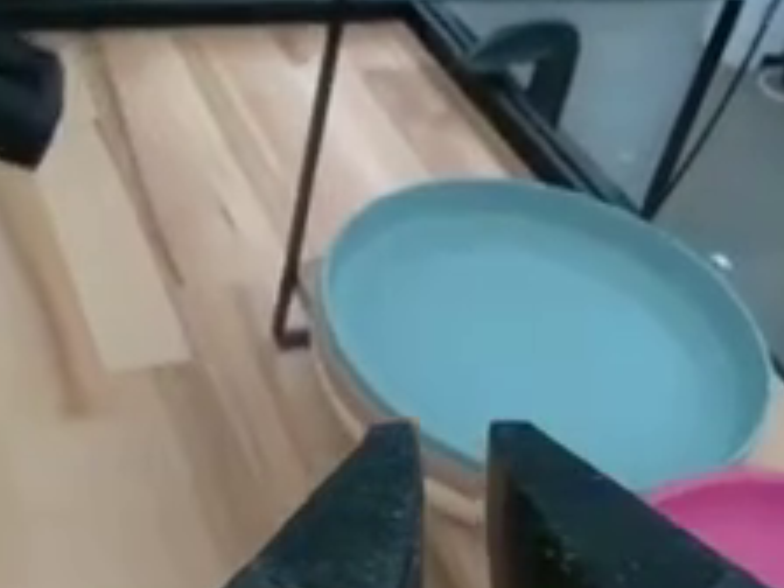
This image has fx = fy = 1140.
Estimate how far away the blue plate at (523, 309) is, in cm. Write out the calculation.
Actual span ≈ 19.0 cm
Edge pixels: (323, 301), (767, 360)
Span in the image = √((767 − 323)² + (360 − 301)²) = 448 px
Depth = focal length × actual span / span in the image = 1140 × 19.0 / 448 = 48.3 cm
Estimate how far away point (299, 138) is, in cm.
69.7
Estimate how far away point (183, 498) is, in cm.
46.4
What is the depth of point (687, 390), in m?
0.488
